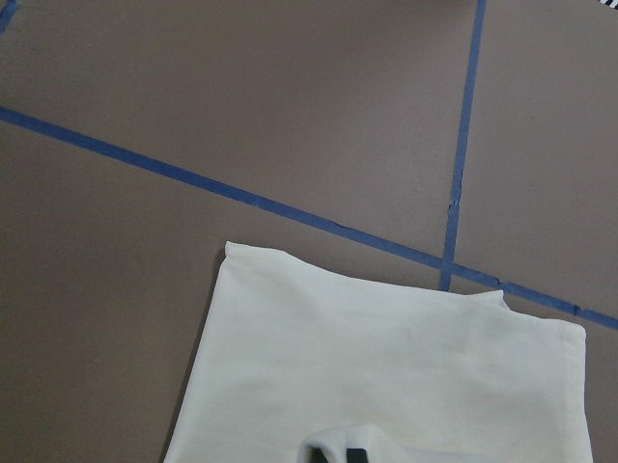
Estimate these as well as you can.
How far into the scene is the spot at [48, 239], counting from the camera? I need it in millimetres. 309mm from the camera.
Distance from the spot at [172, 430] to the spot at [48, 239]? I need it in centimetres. 15.4cm or so.
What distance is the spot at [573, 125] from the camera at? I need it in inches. Around 18.4in.
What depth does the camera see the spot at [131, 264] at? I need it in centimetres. 31.6cm.
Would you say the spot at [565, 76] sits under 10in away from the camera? no
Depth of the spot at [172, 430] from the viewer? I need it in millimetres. Roughly 289mm.
